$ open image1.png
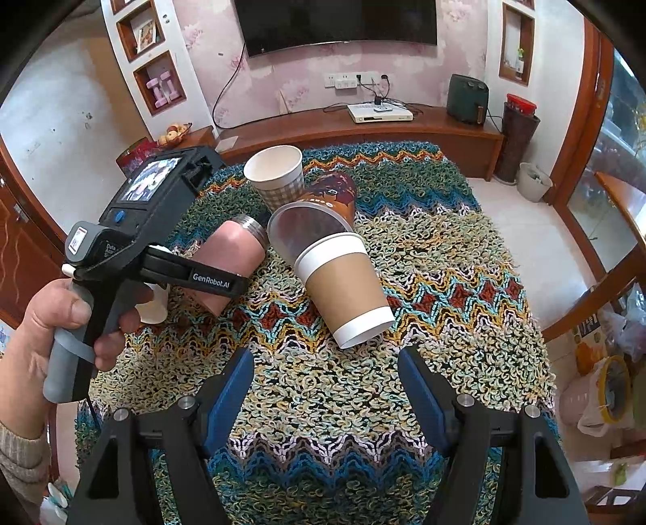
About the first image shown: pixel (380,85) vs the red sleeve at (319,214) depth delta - 91.7 cm.
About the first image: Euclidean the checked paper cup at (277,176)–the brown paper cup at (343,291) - 15.2 cm.
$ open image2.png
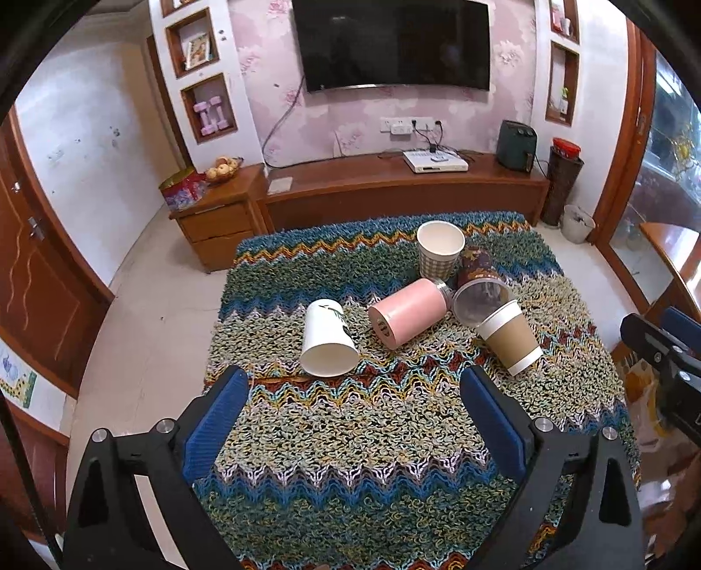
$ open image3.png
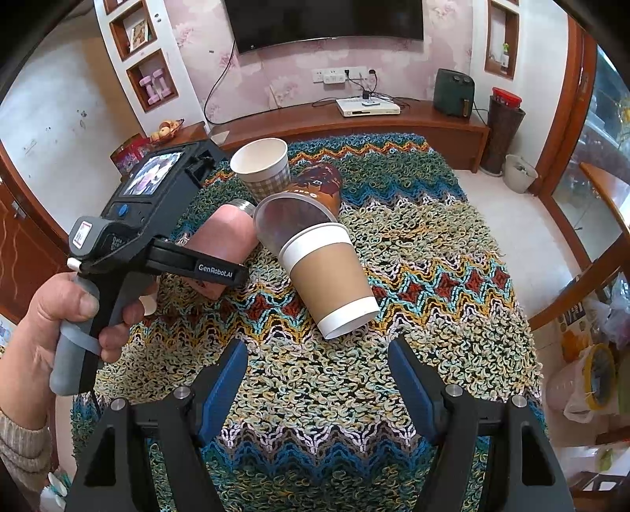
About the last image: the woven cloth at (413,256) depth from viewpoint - 25.3 cm.
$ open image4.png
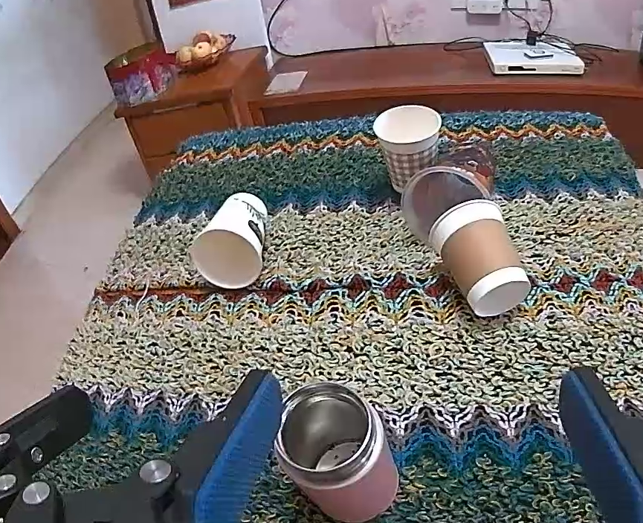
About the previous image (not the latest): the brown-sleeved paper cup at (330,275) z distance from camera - 18.8 cm.
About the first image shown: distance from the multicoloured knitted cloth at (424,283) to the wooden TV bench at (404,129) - 115.5 cm.
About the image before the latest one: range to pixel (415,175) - 32.5 cm.
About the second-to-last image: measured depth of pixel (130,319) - 13.9 cm.
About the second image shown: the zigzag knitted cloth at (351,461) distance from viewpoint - 27.0 cm.
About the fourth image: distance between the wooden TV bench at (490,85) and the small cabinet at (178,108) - 102.8 cm.
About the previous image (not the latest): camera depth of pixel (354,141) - 39.2 cm.
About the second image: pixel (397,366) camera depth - 33.7 cm.
